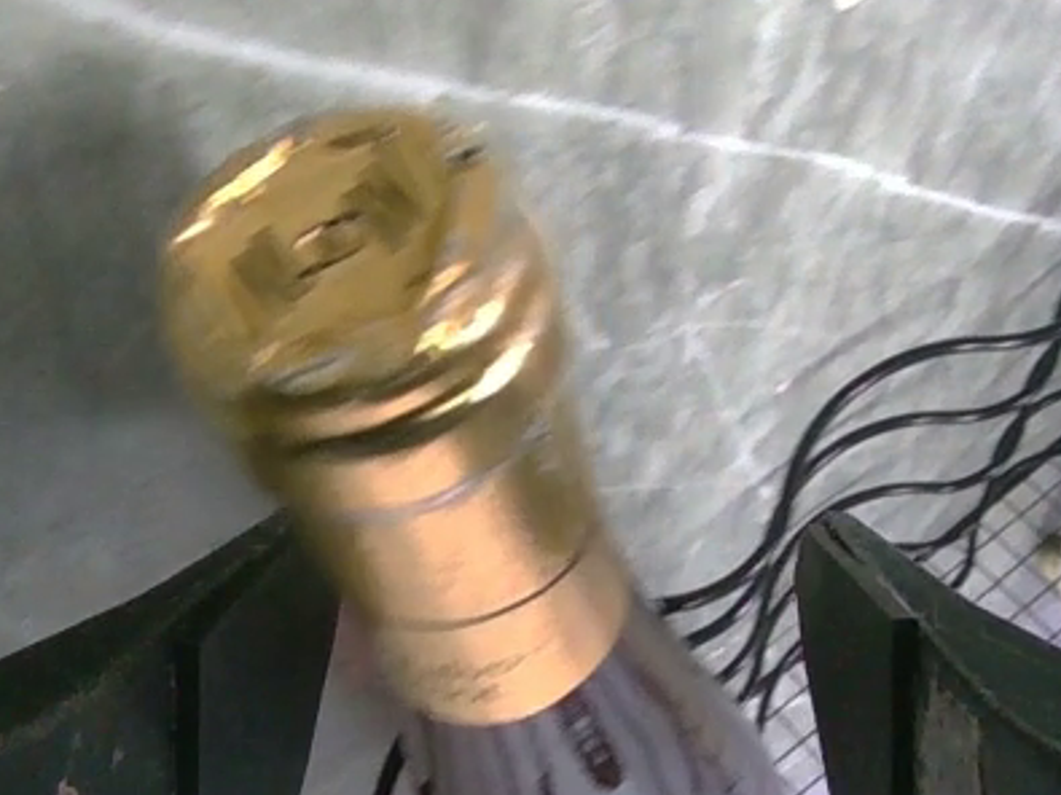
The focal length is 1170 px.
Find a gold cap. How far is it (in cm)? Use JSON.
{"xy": [366, 337], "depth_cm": 8.3}
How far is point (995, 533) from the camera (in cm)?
45.0
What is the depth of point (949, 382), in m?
0.30
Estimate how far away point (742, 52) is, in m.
0.16
